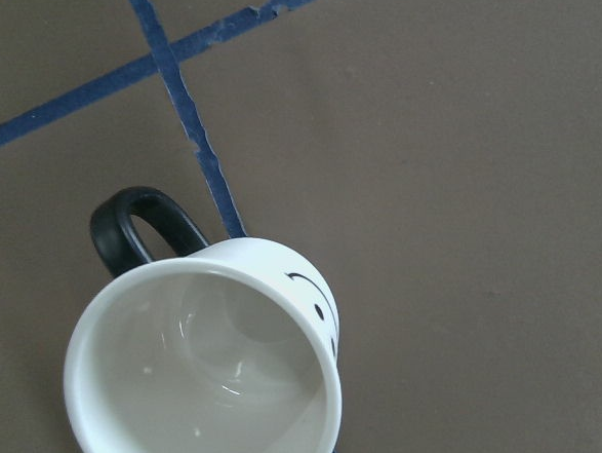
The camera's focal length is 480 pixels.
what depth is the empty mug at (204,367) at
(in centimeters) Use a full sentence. The distance from the camera to the empty mug at (204,367) is 22.6 cm.
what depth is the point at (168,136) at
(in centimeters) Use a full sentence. The distance from the camera to the point at (168,136) is 26.3 cm.
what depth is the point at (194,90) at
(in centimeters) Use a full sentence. The distance from the camera to the point at (194,90) is 25.9 cm.
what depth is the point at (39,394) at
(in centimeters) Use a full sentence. The distance from the camera to the point at (39,394) is 28.5 cm.
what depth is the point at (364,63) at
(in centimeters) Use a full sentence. The distance from the camera to the point at (364,63) is 24.9 cm.
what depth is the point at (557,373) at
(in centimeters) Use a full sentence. The distance from the camera to the point at (557,373) is 25.5 cm.
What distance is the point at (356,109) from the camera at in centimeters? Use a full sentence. The estimated depth of the point at (356,109) from the camera is 25.2 cm.
